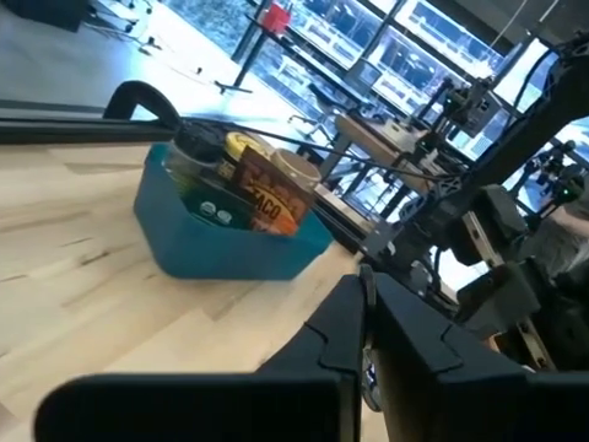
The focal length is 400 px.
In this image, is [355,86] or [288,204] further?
[355,86]

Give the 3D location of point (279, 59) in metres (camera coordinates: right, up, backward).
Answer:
(-0.166, 1.860, -4.626)

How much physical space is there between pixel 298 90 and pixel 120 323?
461.0 cm

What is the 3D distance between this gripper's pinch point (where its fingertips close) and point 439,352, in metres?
0.046

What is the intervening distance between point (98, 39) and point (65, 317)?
3926mm

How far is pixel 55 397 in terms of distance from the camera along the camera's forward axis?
3.7cm

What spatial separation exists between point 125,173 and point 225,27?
483.5 centimetres

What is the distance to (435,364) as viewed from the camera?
0.192 feet

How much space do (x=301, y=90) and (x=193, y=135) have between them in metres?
4.481

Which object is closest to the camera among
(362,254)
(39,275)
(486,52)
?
(39,275)

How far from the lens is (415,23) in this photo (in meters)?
4.005

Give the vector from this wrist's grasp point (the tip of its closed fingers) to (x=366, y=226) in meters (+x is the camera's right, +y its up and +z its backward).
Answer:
(0.114, 0.010, -0.624)

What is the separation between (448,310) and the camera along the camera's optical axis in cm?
60.2

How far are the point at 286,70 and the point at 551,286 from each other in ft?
15.631

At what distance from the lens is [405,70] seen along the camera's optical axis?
4.147m

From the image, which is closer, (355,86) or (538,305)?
(538,305)

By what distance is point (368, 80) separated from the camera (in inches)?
169.78

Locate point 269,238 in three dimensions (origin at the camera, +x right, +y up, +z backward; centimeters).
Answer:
(-2.3, -1.7, -38.2)

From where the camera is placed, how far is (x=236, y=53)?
4.741 m

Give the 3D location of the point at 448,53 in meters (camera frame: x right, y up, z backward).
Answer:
(1.580, 1.717, -3.934)

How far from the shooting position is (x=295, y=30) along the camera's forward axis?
448.6cm

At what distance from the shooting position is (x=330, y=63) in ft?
14.530

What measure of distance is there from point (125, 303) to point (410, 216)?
16.25 inches

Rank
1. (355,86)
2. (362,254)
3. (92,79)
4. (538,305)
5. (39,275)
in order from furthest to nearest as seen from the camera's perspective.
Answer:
(355,86)
(92,79)
(362,254)
(39,275)
(538,305)

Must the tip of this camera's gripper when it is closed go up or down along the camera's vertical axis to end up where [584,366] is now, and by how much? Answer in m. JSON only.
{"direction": "down", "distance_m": 0.055}

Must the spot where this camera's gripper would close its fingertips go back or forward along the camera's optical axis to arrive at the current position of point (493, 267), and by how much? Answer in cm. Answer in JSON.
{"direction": "forward", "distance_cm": 10.4}

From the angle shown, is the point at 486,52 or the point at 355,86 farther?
the point at 355,86
